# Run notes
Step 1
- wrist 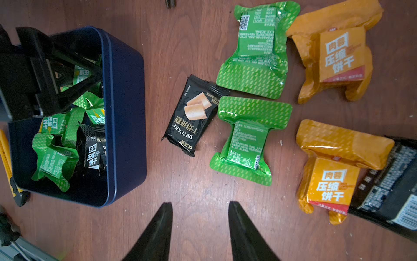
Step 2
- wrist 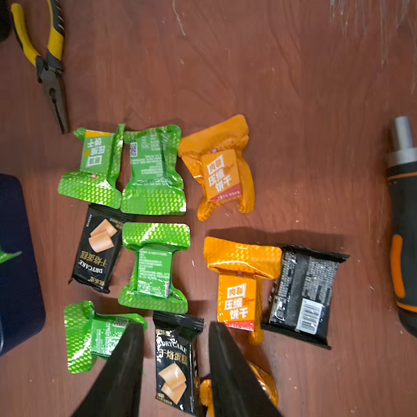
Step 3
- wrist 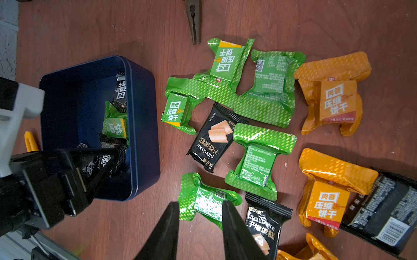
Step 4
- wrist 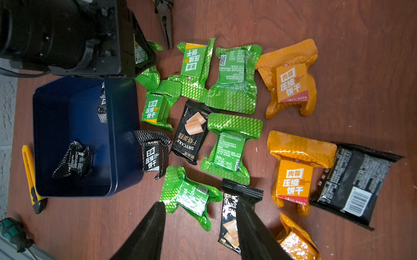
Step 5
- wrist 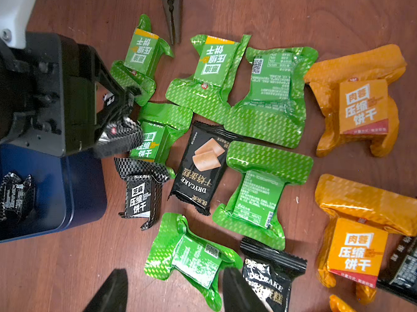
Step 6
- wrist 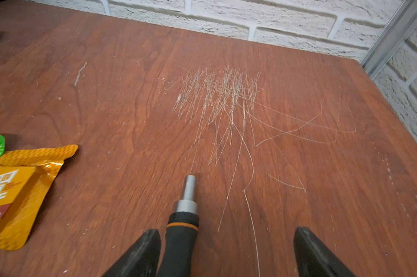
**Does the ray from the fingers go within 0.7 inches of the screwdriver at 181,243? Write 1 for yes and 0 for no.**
0

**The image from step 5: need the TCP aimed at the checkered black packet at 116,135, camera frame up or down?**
Shift up, then it points at the checkered black packet at 116,135.

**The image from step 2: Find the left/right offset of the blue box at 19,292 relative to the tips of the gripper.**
Should be 6.8 inches left.

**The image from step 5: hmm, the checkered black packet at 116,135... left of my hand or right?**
Left, that's it.

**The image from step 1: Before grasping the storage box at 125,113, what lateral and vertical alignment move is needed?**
About 3.6 inches left and 1.1 inches up.

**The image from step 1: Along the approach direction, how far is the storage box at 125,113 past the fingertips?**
Around 3.8 inches to go.

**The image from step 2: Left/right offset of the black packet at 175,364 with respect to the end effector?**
0.2 inches left, more or less.

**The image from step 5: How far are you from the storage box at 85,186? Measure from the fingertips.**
That's about 6.8 inches.

